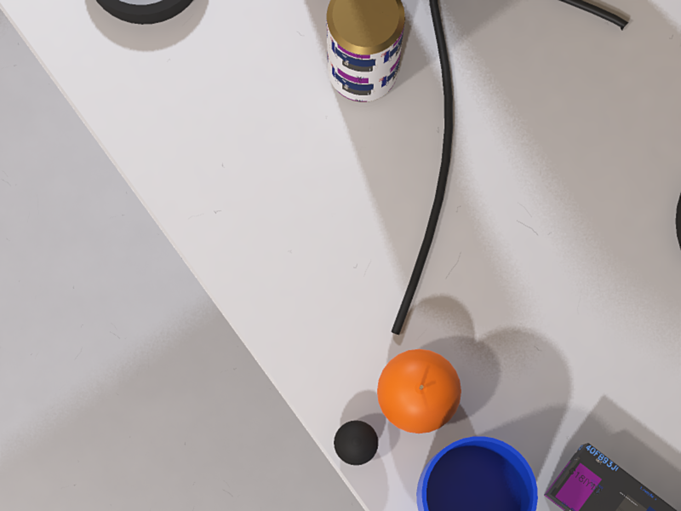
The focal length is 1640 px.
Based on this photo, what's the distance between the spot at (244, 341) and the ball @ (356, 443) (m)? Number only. 0.12
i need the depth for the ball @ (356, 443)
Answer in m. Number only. 1.16
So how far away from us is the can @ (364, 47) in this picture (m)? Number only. 1.10
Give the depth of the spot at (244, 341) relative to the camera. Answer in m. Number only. 1.21
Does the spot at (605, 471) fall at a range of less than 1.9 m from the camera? yes
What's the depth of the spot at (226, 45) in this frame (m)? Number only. 1.24
